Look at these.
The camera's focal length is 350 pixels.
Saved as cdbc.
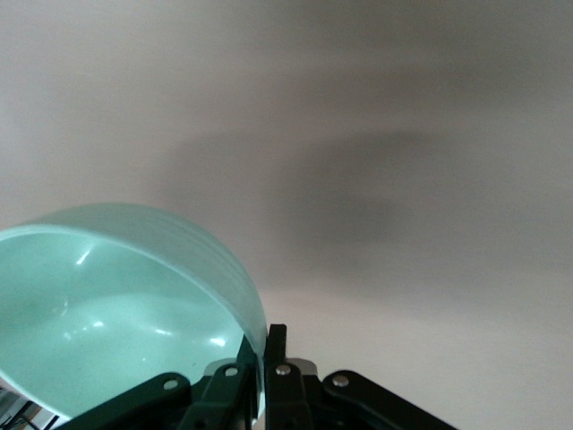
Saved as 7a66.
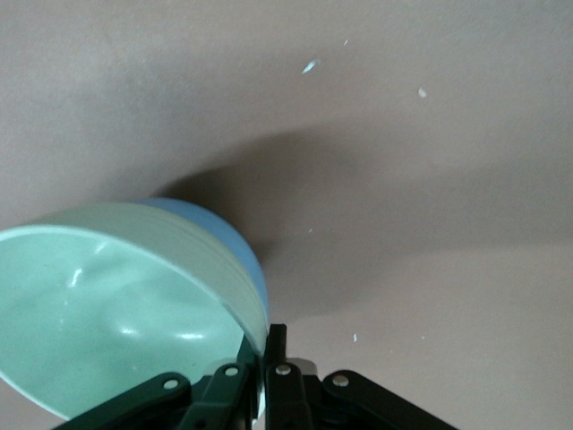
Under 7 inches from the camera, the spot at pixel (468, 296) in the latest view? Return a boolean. False
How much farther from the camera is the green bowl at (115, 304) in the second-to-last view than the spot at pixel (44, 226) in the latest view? 2.7 inches.
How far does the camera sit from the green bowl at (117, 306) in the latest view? 7.3 inches.
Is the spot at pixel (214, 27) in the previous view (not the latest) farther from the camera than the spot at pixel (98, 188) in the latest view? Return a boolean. False
